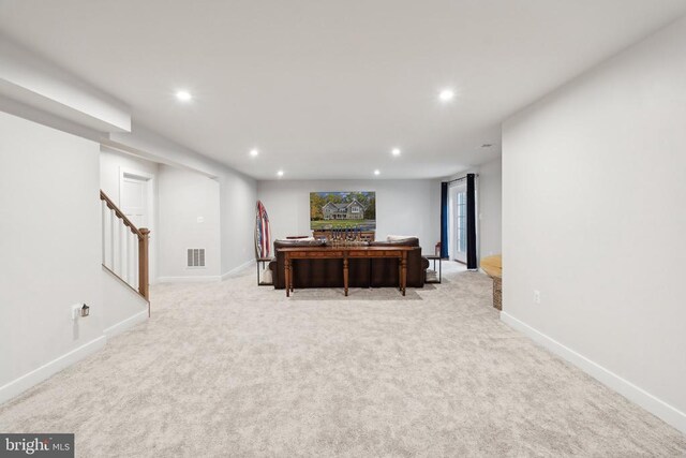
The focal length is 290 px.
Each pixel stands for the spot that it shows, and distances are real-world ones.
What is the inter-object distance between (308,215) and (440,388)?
693 cm

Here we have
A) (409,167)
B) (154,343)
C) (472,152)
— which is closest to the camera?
(154,343)

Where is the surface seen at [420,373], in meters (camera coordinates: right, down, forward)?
(0.59, 1.09, 2.22)

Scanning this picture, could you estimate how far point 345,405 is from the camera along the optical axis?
185 cm

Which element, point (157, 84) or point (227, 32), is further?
point (157, 84)

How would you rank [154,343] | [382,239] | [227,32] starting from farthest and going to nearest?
[382,239] → [154,343] → [227,32]

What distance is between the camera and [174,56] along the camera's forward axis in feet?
6.51

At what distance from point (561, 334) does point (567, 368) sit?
30cm

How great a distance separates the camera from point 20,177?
207cm

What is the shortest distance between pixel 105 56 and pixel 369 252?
3.48 metres

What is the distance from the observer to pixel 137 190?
516 cm

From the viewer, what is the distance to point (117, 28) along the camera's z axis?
66.6 inches

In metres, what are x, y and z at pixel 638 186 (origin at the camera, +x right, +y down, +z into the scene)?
(1.84, -0.27, 1.84)

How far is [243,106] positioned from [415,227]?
261 inches

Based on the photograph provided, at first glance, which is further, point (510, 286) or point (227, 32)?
point (510, 286)

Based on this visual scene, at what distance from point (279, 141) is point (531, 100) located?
305 cm

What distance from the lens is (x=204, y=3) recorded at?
1.50 m

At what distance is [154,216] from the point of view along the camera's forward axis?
217 inches

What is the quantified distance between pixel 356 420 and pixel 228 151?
4347 millimetres

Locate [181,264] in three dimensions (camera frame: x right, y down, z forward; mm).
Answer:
(-3126, 685, 5711)

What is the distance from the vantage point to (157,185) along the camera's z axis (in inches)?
219

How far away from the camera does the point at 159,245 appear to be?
5664mm

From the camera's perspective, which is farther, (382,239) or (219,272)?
(382,239)
